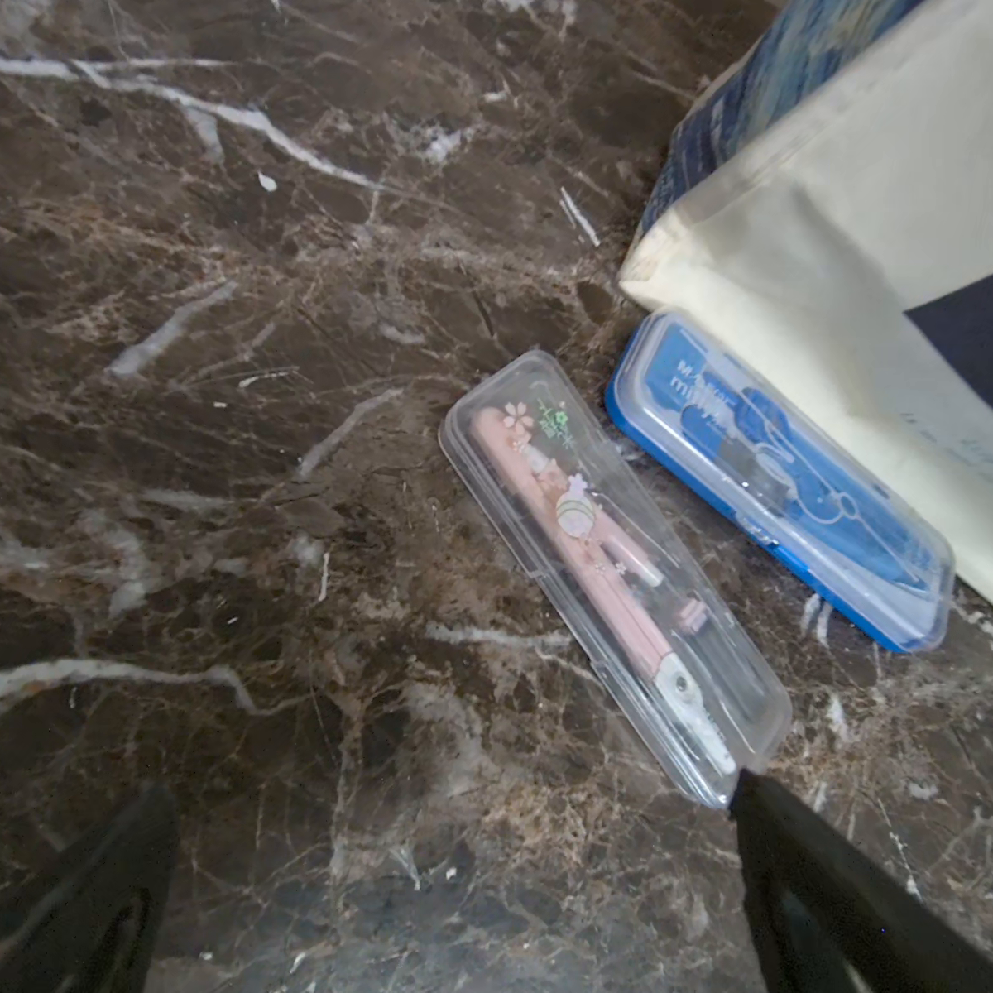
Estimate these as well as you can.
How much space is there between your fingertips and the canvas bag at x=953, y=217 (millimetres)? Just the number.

186

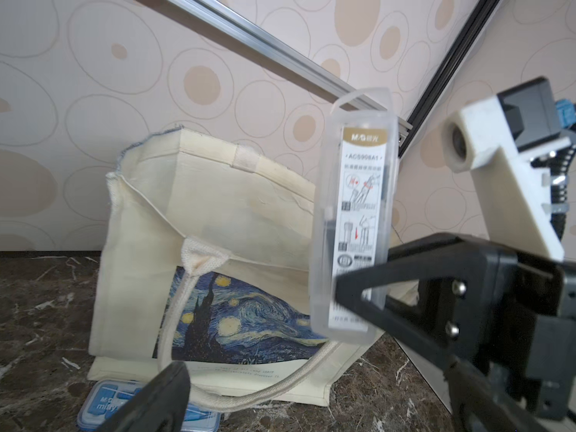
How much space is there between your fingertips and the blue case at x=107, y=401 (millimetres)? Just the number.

364

